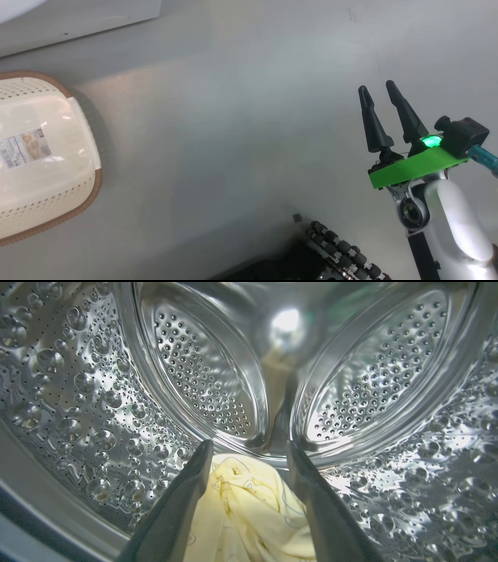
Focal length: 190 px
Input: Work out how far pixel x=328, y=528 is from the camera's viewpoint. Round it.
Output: 6 centimetres.
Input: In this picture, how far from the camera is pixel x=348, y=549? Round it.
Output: 5 centimetres.
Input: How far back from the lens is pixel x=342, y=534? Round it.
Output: 6 centimetres.
